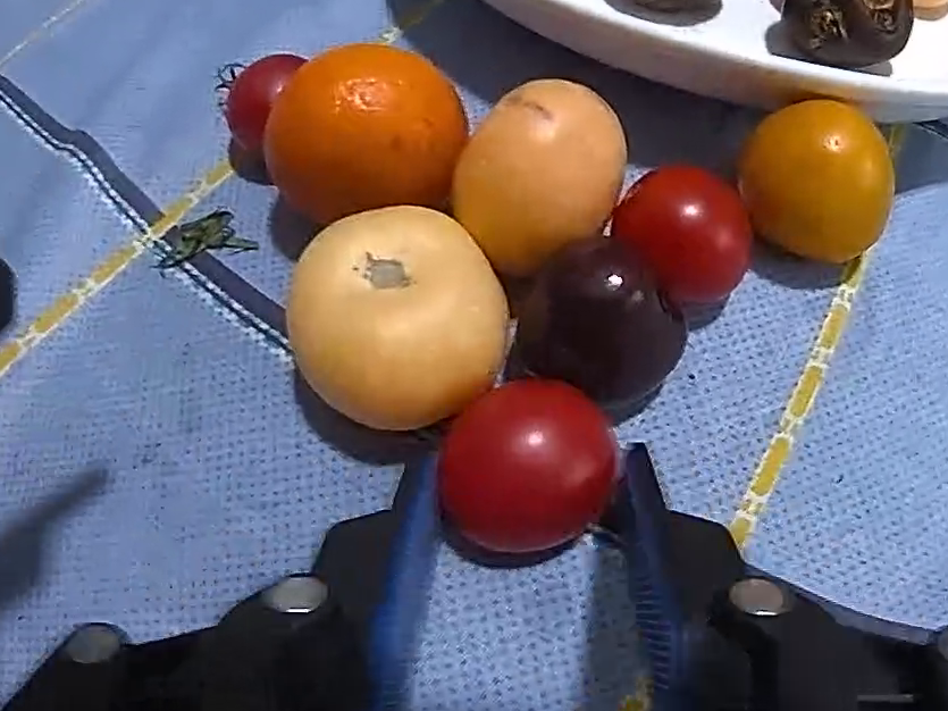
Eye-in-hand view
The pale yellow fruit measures 4.0 centimetres across.
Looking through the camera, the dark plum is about 12.4 centimetres away.
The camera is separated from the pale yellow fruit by 11.8 centimetres.
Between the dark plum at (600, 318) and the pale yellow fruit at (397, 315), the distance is 3.5 centimetres.
